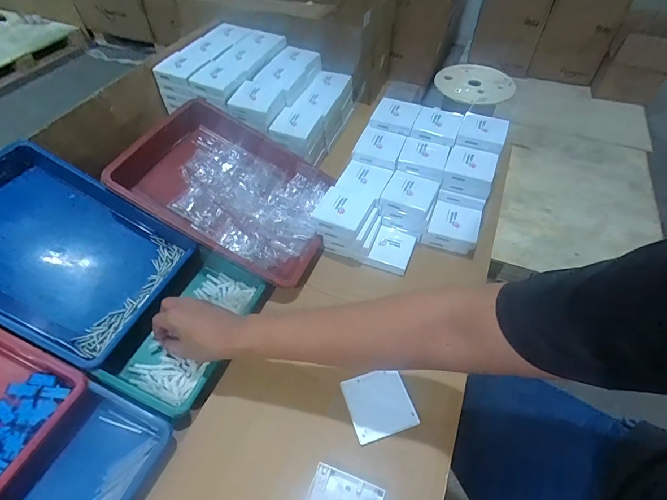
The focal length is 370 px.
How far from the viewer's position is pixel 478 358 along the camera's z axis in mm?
369

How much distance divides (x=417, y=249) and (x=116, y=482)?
1.836 ft

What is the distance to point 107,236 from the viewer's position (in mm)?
599

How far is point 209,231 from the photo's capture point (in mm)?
645

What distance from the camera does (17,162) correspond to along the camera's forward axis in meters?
0.562

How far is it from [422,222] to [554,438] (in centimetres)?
37.2

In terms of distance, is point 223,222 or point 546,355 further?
point 223,222

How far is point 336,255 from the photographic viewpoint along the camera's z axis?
690 mm

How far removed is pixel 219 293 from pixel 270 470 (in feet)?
0.901

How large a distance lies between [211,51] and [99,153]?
31.3 centimetres

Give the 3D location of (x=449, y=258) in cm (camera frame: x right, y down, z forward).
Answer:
(21.3, 1.6, 69.0)

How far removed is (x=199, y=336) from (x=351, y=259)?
30.6 cm

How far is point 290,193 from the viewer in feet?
2.367

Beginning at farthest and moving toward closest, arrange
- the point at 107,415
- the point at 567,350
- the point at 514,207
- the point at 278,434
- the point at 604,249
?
the point at 514,207 → the point at 604,249 → the point at 278,434 → the point at 107,415 → the point at 567,350

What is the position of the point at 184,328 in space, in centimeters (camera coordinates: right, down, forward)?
(-19.0, 10.1, 47.9)

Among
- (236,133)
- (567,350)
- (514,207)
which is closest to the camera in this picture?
(567,350)

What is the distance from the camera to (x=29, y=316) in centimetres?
50.2

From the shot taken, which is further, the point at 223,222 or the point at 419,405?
the point at 223,222

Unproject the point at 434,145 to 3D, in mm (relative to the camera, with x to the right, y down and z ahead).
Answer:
(194, -202, 722)

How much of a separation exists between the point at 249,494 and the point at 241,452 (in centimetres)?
5.4

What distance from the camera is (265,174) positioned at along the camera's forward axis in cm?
73.4

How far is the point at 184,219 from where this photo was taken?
2.082ft

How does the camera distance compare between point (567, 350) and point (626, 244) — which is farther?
point (626, 244)
